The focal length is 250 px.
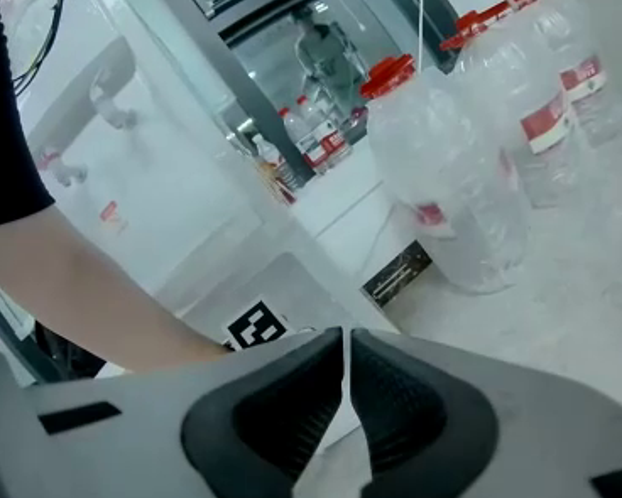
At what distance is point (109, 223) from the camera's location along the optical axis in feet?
1.072

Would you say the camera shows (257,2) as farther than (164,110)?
Yes

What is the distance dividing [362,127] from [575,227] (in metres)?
0.804

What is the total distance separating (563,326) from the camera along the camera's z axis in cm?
30.9

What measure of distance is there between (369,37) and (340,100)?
421 millimetres

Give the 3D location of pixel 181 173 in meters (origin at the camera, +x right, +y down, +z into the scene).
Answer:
(-0.179, -0.097, 0.322)

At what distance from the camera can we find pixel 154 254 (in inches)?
13.43

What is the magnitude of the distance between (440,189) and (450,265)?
0.212 metres

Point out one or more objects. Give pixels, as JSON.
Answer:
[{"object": "glass-fronted cabinet", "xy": [308, 46]}]

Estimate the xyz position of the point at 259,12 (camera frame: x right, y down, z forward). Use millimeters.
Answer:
(-244, -936, 756)

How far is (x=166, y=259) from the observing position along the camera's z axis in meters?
0.343

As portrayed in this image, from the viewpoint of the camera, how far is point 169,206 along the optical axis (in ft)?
1.084

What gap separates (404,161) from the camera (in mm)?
425

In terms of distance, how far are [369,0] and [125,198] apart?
60.01 inches

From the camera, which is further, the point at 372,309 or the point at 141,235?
the point at 372,309

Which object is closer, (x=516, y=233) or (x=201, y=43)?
(x=516, y=233)

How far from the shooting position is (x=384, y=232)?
0.690 metres

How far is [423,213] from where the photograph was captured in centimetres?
48.1
